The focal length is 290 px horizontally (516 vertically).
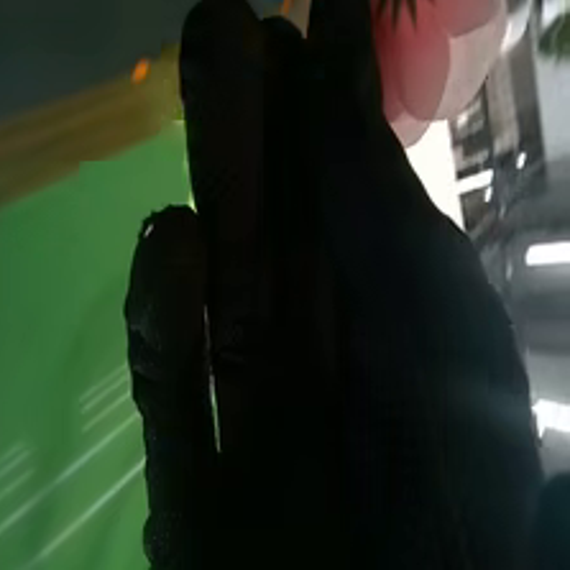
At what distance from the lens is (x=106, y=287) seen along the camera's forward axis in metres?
0.381

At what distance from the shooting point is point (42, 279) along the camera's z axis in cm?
34.1

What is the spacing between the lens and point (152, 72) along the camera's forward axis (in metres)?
0.265

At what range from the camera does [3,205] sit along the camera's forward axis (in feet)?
1.030

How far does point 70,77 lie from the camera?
0.732 ft

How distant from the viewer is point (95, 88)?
24.3 centimetres

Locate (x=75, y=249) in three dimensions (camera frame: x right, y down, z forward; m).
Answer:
(-0.260, -0.025, 0.356)

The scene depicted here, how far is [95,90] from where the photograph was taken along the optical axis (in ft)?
0.809

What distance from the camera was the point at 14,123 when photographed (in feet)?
0.752

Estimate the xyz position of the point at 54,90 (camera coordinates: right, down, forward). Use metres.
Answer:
(-0.180, -0.085, 0.224)

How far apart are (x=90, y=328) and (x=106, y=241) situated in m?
0.067

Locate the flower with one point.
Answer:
(438,62)
